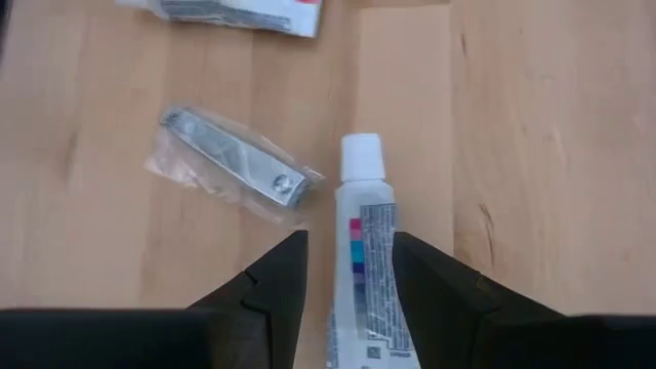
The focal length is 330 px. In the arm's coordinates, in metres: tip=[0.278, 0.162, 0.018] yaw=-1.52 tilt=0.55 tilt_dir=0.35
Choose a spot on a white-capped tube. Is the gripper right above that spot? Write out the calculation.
White-capped tube: at (365, 260)
Going straight down, the gripper lands at: (360, 243)
Gap right in the picture ≈ 0.002 m
Gap up in the picture ≈ -0.006 m
Picture right, in the arm's axes = (cos(yaw), sin(yaw)) = (cos(-1.52), sin(-1.52)) = (0.051, -0.999)
Picture up, in the arm's axes = (-sin(yaw), cos(yaw)) = (0.999, 0.051)
Move = gap right × picture right + gap up × picture up = 0.002 × (0.051, -0.999) + (-0.006) × (0.999, 0.051) = (-0.006, -0.002) m
New position = tip + move = (0.278, 0.162) + (-0.006, -0.002) = (0.272, 0.160) m
Length of the move = √((-0.006)² + (-0.002)²) = 0.006 m
Lined up (within 0.02 m)? 0.006 < 0.02, so yes
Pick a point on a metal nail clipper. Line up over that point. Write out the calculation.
Metal nail clipper: at (236, 163)
Going straight down, the gripper lands at: (360, 243)
Gap right in the picture ≈ -0.050 m
Gap up in the picture ≈ 0.033 m
Picture right, in the arm's axes = (cos(yaw), sin(yaw)) = (cos(-1.52), sin(-1.52)) = (0.051, -0.999)
Picture up, in the arm's axes = (-sin(yaw), cos(yaw)) = (0.999, 0.051)
Move = gap right × picture right + gap up × picture up = -0.050 × (0.051, -0.999) + 0.033 × (0.999, 0.051) = (0.030, 0.052) m
New position = tip + move = (0.278, 0.162) + (0.030, 0.052) = (0.308, 0.214) m
Length of the move = √(0.030² + 0.052²) = 0.060 m
Lined up before the move (within 0.02 m)? 0.060 ≥ 0.02, so no
